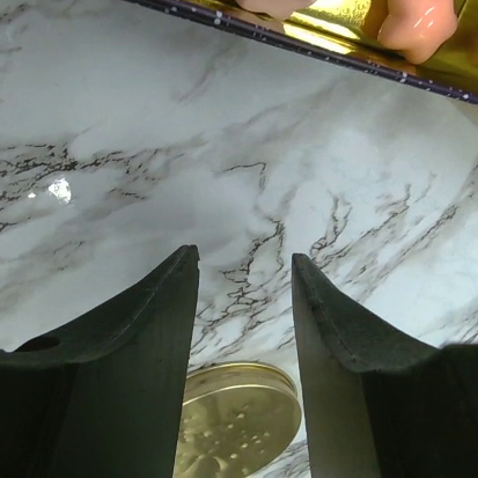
How far are you from the gold tin at <241, 417>? Measure from the fingertips. Give it in cm.
Approximately 10.3 cm.
